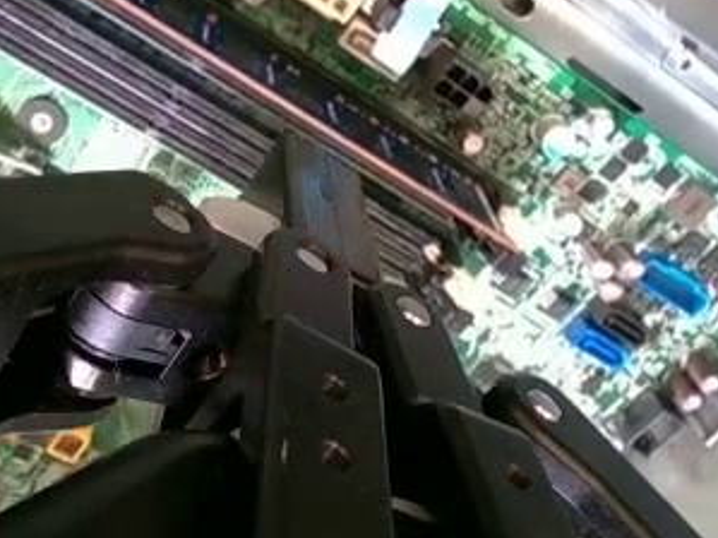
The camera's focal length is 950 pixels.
depth difference (the surface at x=591, y=162 farther than the surface at x=419, y=337) = 0.123 metres
which nearer the ram seen at x=214, y=54 vs the surface at x=666, y=258 = the ram seen at x=214, y=54
the surface at x=383, y=481 z distance from camera = 0.084 metres
